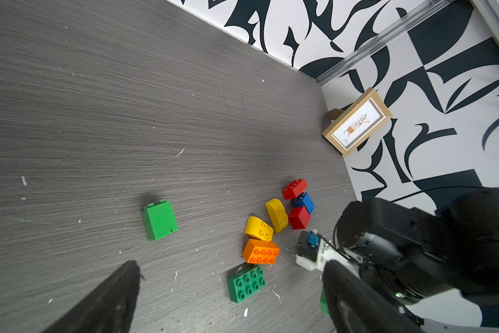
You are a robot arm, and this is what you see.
Depth-wise, of the green brick at (158, 215) and the blue brick at (302, 200), the nearer is the green brick.
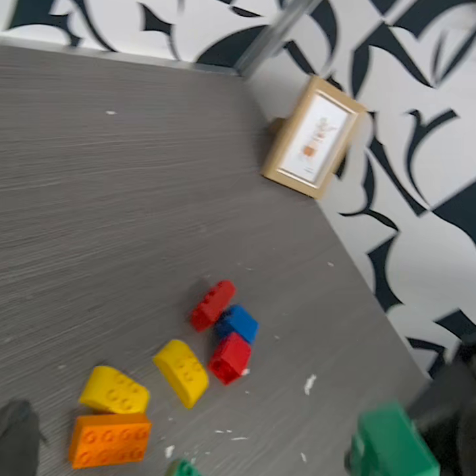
Depth-wise, of the orange brick at (108, 437) and the green brick at (394, 470), the nearer is the green brick.
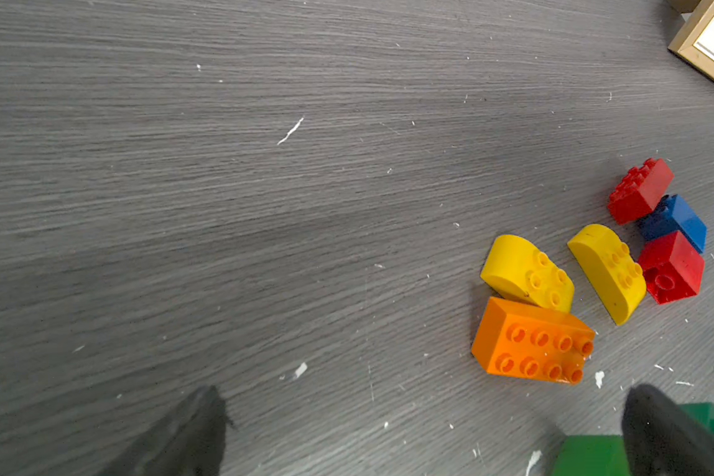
Depth-wise, of the orange brick at (532, 341) and the yellow brick at (602, 254), the nearer is the orange brick.
